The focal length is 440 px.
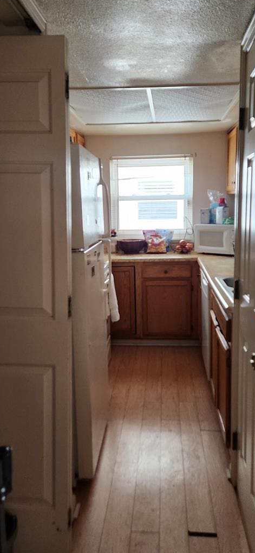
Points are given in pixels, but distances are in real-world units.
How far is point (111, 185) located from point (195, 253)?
4.03ft

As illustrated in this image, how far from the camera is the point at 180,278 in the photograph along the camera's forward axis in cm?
439

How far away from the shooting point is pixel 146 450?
2.62 meters

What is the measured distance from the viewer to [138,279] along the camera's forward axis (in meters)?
4.42

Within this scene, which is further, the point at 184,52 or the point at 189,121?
the point at 189,121

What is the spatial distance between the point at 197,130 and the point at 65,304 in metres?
3.52

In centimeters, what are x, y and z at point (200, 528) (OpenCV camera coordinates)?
(32, 112, 196)

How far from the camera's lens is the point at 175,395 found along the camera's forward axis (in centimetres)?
338

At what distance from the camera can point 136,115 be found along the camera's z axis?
151 inches

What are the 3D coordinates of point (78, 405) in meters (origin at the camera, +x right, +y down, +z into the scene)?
(-0.25, 0.66, 2.26)

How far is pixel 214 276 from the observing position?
3290mm

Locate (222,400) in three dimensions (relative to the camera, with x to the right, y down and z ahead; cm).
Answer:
(55, 72, 256)

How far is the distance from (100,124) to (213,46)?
2.24 m

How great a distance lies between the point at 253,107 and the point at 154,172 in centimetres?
323

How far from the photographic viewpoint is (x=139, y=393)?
11.2ft

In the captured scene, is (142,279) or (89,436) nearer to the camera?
(89,436)

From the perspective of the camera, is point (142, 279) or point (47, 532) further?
point (142, 279)

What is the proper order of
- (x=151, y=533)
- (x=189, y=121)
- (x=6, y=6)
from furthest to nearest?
(x=189, y=121) > (x=151, y=533) > (x=6, y=6)

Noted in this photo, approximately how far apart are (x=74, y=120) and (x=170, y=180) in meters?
1.38

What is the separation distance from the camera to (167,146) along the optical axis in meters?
4.92

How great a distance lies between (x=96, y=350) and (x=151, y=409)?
0.92m

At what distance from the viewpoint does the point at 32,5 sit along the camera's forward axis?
1.68 meters

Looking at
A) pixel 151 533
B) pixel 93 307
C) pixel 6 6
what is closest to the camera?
pixel 6 6
